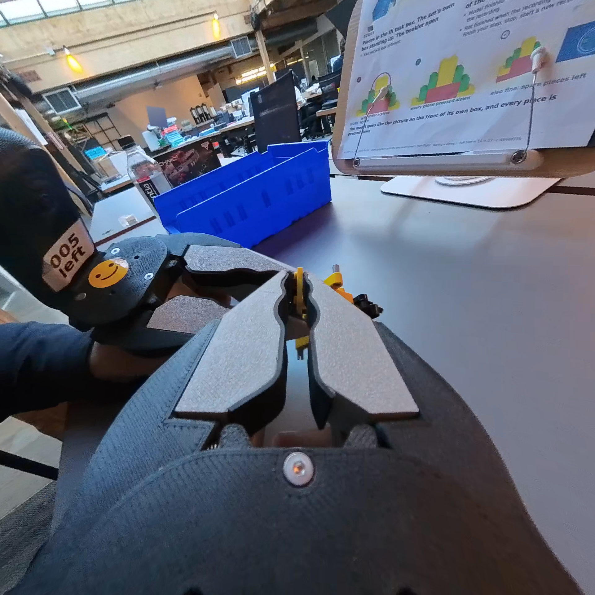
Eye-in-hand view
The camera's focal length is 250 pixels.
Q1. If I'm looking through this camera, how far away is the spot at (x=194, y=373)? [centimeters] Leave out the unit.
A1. 7.4

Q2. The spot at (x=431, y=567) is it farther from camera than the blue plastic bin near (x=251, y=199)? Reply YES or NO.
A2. NO.

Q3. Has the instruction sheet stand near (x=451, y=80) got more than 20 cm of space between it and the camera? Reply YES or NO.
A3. YES.

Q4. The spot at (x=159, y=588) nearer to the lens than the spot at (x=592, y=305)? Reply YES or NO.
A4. YES.

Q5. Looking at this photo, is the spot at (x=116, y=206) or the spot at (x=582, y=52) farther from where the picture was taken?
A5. spot at (x=116, y=206)

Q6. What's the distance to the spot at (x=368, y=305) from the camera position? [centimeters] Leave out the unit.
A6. 15.2

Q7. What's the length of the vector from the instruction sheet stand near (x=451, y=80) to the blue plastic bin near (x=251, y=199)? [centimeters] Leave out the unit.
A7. 28.0

